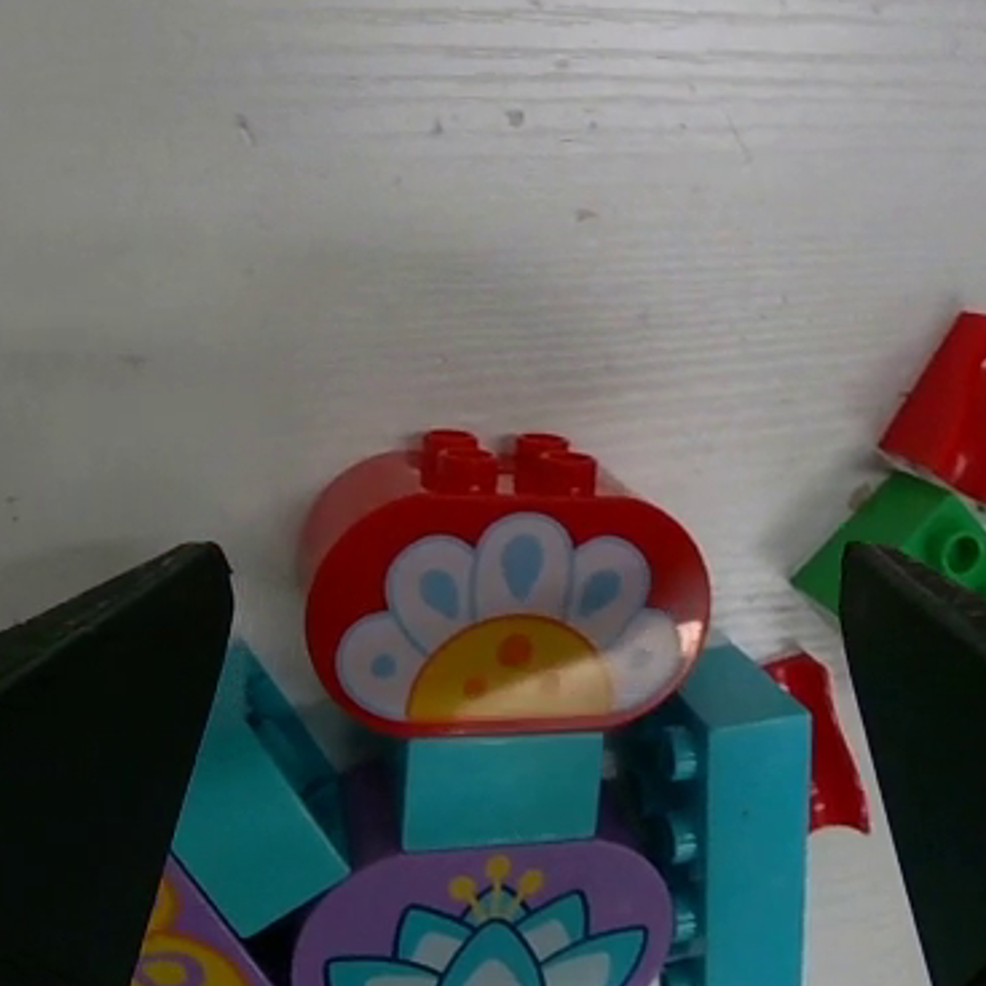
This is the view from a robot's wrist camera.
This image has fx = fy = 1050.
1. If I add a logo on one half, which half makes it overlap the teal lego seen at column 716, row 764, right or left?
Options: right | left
right
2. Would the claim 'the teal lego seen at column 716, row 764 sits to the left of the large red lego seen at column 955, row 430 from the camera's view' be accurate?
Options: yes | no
yes
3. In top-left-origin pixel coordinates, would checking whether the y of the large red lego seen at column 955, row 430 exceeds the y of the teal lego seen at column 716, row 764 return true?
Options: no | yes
no
